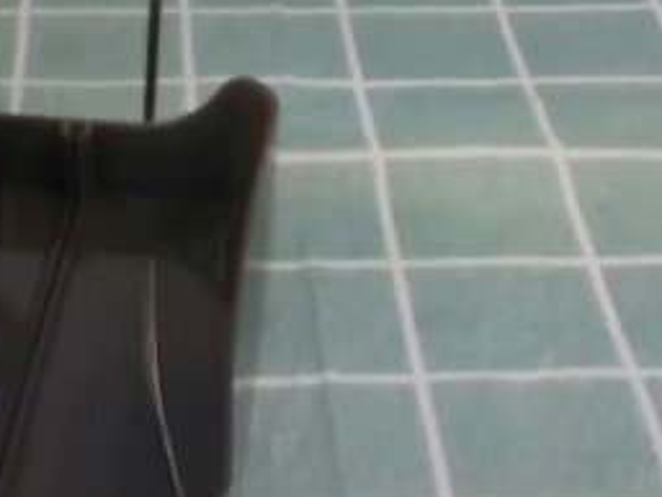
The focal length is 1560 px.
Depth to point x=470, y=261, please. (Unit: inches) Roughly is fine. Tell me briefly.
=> Measured from the camera, point x=470, y=261 is 18in away.
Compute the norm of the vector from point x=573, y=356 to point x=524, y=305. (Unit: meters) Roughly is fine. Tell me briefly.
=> As the crow flies, point x=573, y=356 to point x=524, y=305 is 0.02m.
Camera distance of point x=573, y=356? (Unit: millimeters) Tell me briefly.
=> In camera coordinates, point x=573, y=356 has a depth of 430mm.
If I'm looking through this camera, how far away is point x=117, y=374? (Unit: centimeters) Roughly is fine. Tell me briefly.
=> From where the picture was taken, point x=117, y=374 is about 41cm away.
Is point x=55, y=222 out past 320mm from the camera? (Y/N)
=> Y
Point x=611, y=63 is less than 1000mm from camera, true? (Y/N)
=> Y
